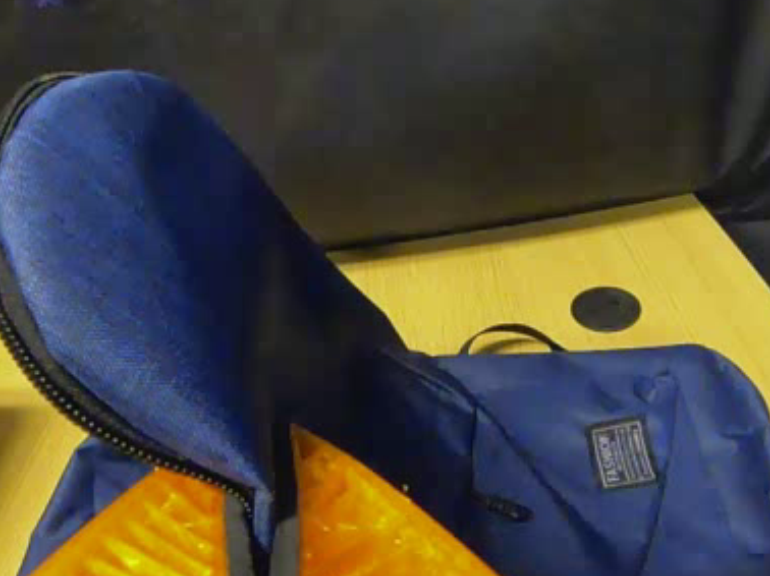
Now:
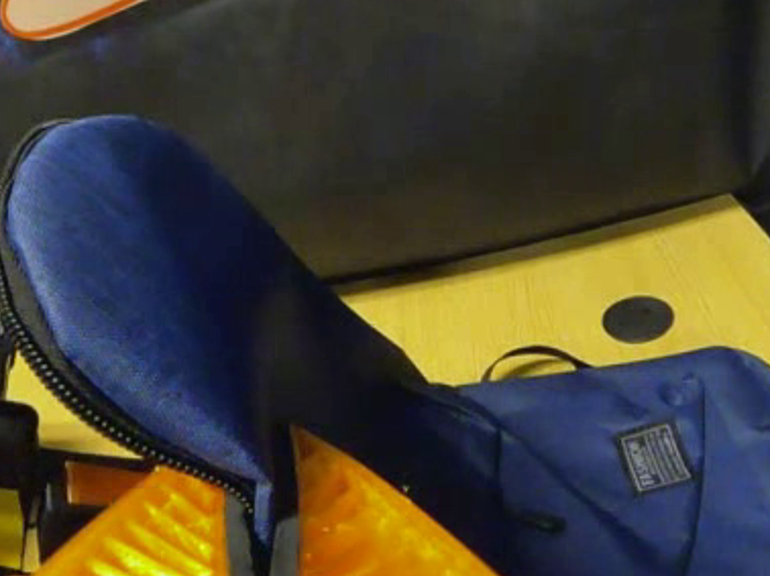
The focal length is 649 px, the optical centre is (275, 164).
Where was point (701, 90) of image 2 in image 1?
[681, 92]
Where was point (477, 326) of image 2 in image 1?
[448, 303]
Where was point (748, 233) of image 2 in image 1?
[710, 233]
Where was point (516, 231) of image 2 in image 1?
[484, 215]
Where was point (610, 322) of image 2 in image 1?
[578, 309]
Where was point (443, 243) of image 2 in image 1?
[410, 222]
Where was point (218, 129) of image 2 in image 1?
[198, 89]
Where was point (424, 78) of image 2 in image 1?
[416, 54]
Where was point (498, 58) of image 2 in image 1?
[491, 40]
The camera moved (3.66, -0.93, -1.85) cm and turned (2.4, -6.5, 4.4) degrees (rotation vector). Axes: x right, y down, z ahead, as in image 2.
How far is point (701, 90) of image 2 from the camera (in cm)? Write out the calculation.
Same point in image 1: (681, 92)
Lens distortion: too large to triangulate
Depth by eye ~ 44.0 cm
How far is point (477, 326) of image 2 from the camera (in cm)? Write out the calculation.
Same point in image 1: (448, 303)
Lens distortion: too large to triangulate
Depth by eye ~ 48.7 cm
